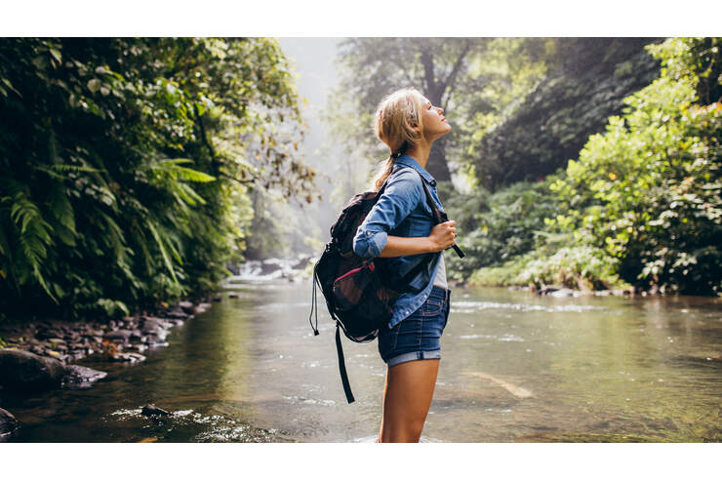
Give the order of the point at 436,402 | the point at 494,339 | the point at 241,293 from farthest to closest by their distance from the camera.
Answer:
the point at 241,293
the point at 494,339
the point at 436,402

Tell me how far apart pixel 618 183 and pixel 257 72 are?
7544mm

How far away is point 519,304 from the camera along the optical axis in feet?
35.6

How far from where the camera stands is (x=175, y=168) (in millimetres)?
6648

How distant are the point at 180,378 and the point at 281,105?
7.47 m

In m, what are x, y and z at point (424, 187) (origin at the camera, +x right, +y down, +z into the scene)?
(0.24, -0.20, 2.11)

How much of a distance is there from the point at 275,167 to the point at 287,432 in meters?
8.15

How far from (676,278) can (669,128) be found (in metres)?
2.92

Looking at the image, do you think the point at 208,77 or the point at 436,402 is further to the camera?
the point at 208,77

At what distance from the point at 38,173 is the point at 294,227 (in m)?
44.9

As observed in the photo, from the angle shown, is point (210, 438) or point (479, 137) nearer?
point (210, 438)

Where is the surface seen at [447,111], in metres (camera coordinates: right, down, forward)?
(4.23, -6.31, 27.47)

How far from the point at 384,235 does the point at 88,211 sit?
194 inches

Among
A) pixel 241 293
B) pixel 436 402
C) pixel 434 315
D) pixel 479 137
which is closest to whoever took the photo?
pixel 434 315

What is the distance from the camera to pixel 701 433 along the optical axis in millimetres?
2871

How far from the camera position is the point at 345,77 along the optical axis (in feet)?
97.2

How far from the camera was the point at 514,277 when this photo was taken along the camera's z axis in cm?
1672

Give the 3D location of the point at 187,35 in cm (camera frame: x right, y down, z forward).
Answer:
(-219, -259, 709)

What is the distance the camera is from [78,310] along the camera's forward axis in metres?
6.35

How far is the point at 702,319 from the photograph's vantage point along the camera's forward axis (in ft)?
24.0

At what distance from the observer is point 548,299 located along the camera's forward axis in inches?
475

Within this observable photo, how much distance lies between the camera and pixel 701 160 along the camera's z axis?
32.9 feet
